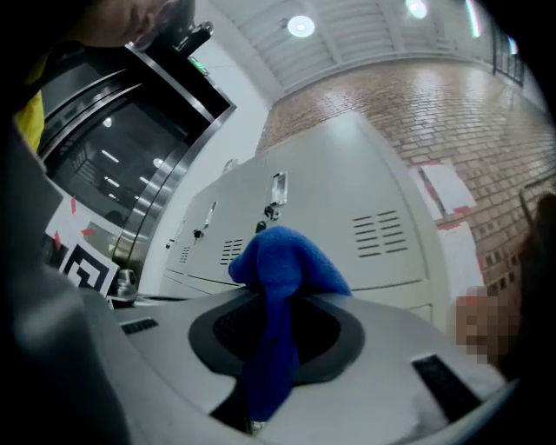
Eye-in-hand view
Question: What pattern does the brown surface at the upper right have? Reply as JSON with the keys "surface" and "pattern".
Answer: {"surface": "brown surface at the upper right", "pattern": "brick"}

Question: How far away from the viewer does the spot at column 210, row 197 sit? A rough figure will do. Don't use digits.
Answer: fifty-one centimetres

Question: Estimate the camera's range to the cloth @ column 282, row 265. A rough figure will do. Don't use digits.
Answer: nine centimetres

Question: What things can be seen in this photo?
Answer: A blue cloth held by a gripper, pale grey metal cabinet doors with vents and keys, a brick-patterned surface, a black-and-white printed marker and ceiling lights are in view.

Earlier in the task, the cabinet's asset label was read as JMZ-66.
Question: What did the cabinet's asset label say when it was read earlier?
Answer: The cabinet's asset label said JMZ-66.

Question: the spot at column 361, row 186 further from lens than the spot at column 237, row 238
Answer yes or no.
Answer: no

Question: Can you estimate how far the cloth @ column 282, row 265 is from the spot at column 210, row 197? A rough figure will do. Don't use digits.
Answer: fifty-three centimetres

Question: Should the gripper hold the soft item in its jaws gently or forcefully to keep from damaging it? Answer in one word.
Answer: Gently

